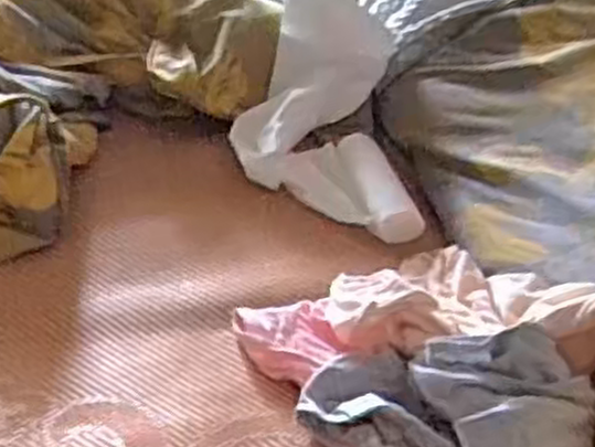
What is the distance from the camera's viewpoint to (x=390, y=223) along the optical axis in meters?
0.830

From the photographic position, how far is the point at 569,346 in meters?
0.654

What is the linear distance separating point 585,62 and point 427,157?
19.4 centimetres

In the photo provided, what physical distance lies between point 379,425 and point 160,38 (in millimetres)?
521

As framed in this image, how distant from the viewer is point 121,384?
663mm

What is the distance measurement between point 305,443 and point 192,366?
4.50 inches

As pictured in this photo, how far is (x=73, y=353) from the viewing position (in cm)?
67.6

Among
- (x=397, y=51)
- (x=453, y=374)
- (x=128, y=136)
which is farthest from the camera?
(x=397, y=51)

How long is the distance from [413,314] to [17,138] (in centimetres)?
37.6

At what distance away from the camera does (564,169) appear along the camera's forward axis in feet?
2.787

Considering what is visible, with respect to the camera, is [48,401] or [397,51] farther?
[397,51]

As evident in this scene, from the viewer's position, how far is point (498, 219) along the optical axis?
822 millimetres

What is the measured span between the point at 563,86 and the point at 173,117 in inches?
15.86

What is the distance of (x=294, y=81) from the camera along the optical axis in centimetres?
96.3

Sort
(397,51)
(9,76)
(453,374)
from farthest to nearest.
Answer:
1. (397,51)
2. (9,76)
3. (453,374)

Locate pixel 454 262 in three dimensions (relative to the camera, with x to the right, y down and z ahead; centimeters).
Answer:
(13.7, 3.6, 78.2)

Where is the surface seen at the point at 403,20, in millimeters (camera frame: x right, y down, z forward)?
(116, -224, 1009)

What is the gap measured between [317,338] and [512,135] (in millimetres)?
318

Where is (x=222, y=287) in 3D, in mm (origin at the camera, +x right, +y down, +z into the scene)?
(-68, 58, 770)

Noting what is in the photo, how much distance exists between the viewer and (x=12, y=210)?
0.752 m

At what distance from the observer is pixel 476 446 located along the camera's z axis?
1.959 feet

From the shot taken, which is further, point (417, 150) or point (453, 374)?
point (417, 150)
